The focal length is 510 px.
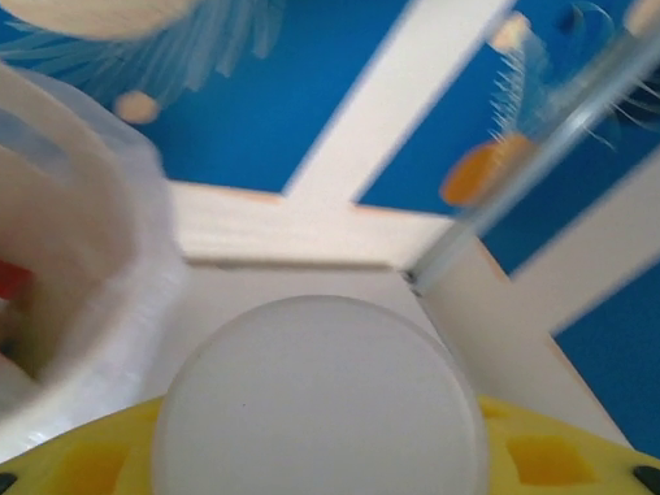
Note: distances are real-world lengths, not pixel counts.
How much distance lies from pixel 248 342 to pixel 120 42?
0.439m

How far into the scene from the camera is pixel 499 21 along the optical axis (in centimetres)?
59.6

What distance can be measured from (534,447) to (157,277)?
0.698ft

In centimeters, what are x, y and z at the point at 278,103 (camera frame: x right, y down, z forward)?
(-5.6, -15.8, 55.2)

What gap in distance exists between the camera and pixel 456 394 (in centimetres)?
6.4

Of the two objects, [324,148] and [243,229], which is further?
[243,229]

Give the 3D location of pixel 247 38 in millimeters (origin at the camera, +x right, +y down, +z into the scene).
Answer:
(-79, -199, 474)

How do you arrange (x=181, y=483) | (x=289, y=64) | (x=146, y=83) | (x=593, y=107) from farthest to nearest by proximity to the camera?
(x=593, y=107) → (x=289, y=64) → (x=146, y=83) → (x=181, y=483)

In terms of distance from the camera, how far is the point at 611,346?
2.497ft

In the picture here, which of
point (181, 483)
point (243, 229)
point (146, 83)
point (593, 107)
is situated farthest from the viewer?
point (593, 107)

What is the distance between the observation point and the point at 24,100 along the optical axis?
302mm

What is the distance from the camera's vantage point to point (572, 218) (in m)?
0.808

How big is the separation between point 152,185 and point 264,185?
14.35 inches

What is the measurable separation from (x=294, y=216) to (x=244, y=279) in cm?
11.5

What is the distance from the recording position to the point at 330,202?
735mm

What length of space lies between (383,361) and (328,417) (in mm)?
10

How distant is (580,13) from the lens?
644 millimetres

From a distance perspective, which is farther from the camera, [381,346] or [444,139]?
[444,139]

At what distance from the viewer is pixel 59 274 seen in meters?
0.343

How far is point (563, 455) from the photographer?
2.79 inches

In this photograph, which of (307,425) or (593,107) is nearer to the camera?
(307,425)

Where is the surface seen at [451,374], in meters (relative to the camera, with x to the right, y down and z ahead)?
(0.015, 0.016, 0.066)

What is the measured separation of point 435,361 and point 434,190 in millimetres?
785
